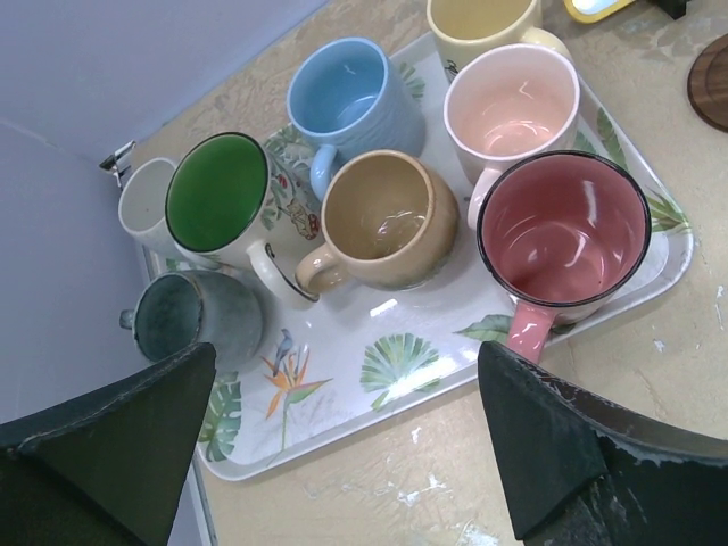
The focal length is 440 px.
sideways offset of the leaf-print tray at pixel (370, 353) from fingertips - Right 0.010 m
the dark wooden coaster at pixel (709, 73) lateral position vs fingertips - Right 0.267 m
